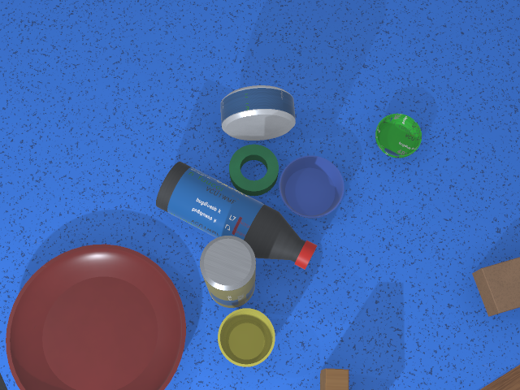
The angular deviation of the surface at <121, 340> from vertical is 90 deg.
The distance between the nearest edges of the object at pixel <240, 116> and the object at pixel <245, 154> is 1 cm.
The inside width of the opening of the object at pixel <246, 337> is 5 cm.
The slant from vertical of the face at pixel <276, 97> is 61 deg.
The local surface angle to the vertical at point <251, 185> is 90 deg.
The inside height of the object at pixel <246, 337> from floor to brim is 5 cm.
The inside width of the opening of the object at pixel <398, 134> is 5 cm.
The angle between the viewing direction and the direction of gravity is 17 deg.
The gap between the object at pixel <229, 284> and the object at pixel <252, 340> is 1 cm.
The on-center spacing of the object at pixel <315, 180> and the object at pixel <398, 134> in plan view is 12 cm.
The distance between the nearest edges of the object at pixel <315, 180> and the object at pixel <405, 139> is 6 cm.
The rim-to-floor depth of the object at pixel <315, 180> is 2 cm.
